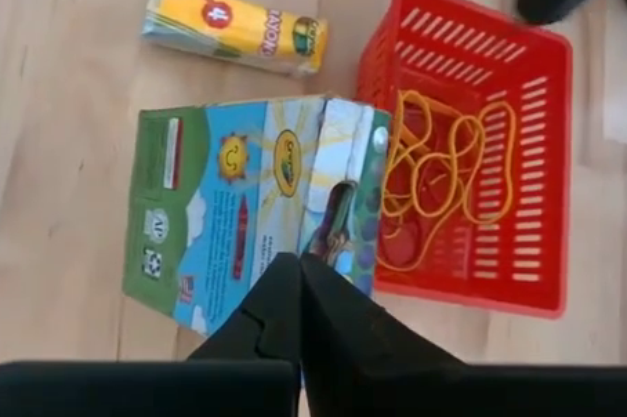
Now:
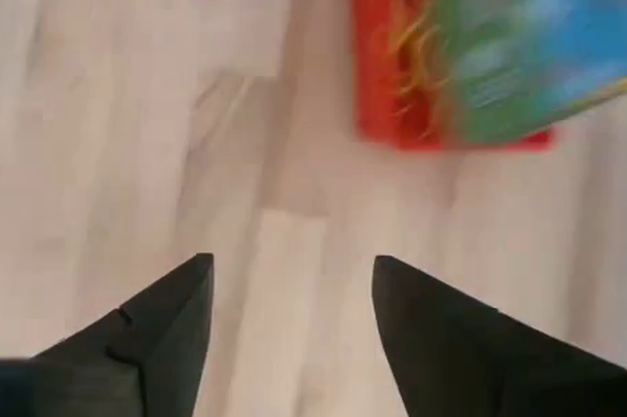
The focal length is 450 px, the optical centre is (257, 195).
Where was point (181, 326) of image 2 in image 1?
on the gripper
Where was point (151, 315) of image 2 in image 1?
on the gripper
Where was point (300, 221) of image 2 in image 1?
hidden
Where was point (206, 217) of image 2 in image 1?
hidden
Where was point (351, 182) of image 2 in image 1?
hidden
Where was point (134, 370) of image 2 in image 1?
on the gripper
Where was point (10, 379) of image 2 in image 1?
on the gripper
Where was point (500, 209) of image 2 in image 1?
[537, 346]
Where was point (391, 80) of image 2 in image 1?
[413, 211]
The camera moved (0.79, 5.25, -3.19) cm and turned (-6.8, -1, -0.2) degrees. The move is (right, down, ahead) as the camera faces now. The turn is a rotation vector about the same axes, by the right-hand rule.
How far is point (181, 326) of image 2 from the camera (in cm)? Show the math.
In image 1: it moves with the camera, so can't triangulate
Depth ≈ 7.6 cm
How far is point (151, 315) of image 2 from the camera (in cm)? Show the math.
In image 1: it moves with the camera, so can't triangulate
Depth ≈ 7.2 cm
